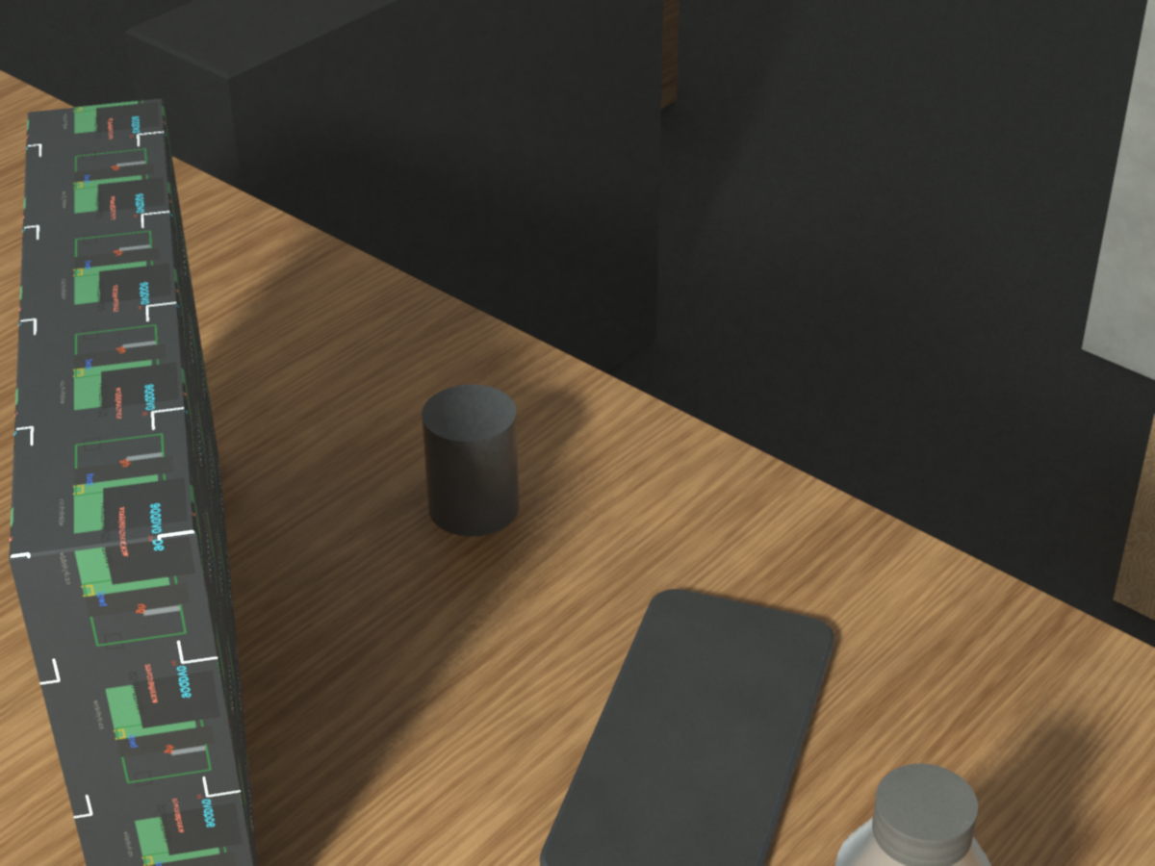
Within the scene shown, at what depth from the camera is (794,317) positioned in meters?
2.61

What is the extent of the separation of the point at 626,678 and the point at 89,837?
22.4 centimetres

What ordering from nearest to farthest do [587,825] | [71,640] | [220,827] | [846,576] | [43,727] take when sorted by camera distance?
[71,640]
[220,827]
[587,825]
[43,727]
[846,576]

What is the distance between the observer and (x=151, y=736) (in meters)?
0.60

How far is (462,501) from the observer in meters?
0.82

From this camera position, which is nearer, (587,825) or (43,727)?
(587,825)

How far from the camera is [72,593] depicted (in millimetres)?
559

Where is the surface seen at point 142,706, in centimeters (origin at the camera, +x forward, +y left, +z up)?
(59.1, 13.4, -8.4)

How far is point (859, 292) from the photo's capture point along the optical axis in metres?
2.65

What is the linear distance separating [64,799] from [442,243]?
57.32 inches

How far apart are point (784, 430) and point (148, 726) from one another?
1857 millimetres

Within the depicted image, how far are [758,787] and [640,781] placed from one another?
4.4 cm

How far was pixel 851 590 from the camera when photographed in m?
0.81

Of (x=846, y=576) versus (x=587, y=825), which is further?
(x=846, y=576)

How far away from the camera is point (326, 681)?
0.77m

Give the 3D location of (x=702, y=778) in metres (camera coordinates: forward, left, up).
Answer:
(0.712, -0.046, -0.129)

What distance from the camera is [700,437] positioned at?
88.8 centimetres

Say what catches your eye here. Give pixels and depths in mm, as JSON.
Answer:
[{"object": "box", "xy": [124, 500], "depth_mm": 566}]
